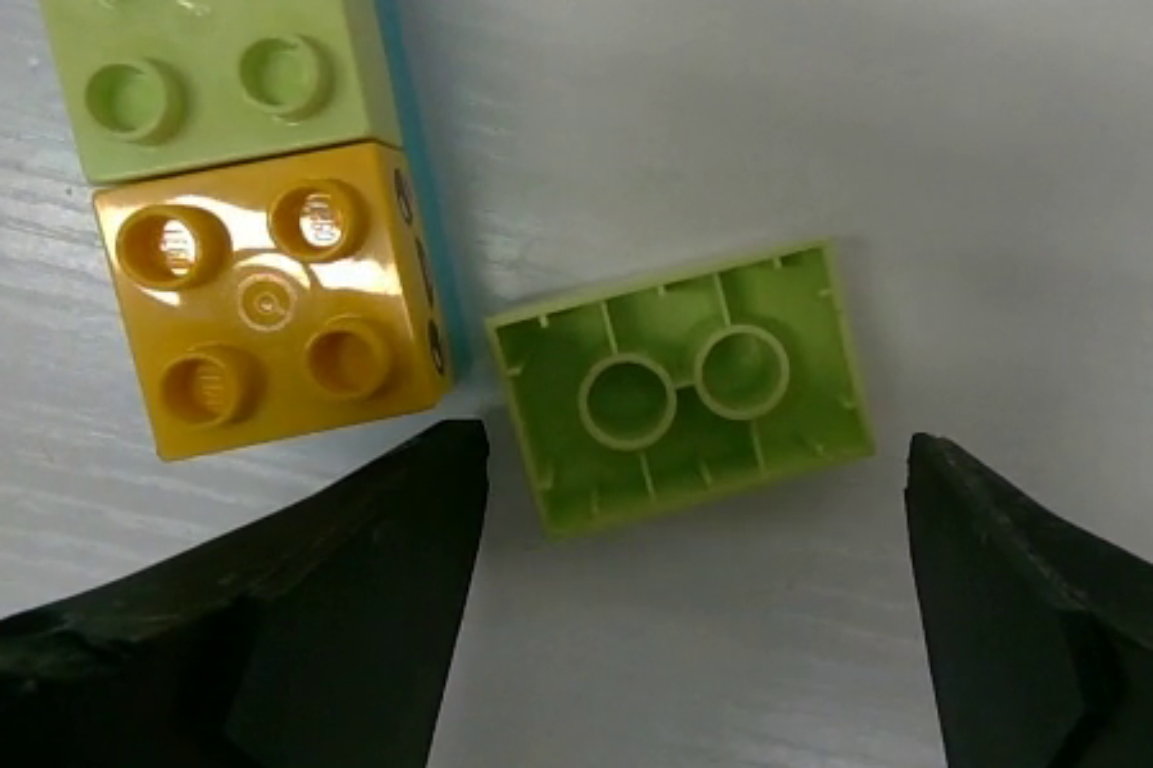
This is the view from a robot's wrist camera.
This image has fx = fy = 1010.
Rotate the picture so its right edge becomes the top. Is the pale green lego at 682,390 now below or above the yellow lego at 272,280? Above.
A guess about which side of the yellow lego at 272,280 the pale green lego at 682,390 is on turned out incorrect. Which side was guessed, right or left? Left.
